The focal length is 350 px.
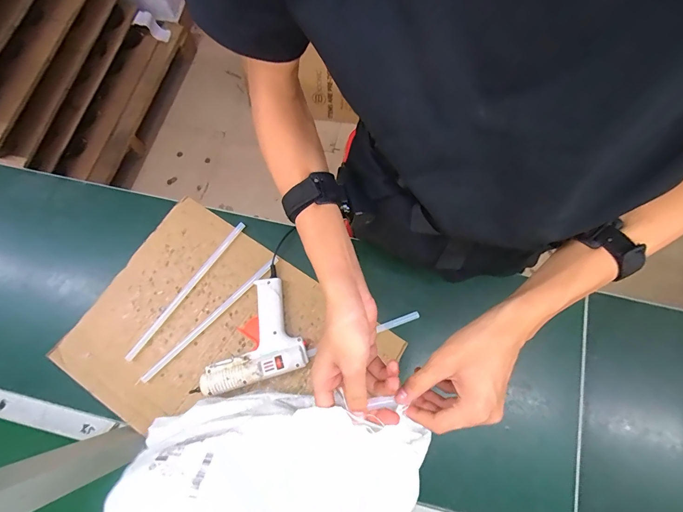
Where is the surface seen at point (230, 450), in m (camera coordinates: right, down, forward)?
(-0.103, 0.181, 0.325)

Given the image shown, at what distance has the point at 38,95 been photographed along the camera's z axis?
1.170m

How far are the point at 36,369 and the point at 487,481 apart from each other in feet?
2.625

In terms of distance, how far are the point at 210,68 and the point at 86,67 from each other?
49.7 centimetres

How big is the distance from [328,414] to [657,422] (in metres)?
0.578

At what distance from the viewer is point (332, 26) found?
216mm

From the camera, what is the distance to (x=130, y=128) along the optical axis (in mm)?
1423

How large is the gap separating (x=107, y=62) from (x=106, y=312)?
4.064 feet

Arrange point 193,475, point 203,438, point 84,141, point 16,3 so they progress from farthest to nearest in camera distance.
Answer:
point 84,141 → point 16,3 → point 203,438 → point 193,475

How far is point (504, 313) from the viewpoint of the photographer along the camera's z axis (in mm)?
324

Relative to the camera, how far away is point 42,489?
0.377 m

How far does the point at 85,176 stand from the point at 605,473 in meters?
1.698

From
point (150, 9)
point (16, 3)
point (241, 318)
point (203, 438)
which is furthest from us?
point (150, 9)

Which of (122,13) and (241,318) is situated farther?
(122,13)

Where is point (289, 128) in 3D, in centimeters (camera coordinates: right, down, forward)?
(-5.3, -13.1, 36.1)

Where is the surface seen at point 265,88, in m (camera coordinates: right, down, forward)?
(-0.076, -0.167, 0.349)

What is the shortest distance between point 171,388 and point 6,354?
1.091ft

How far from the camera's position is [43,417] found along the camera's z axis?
0.584 metres

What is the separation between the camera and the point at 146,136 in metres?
1.499

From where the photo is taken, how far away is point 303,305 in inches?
24.44

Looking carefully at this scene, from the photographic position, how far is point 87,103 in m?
1.316

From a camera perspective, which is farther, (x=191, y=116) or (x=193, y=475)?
(x=191, y=116)

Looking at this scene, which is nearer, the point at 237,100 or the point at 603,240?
the point at 603,240
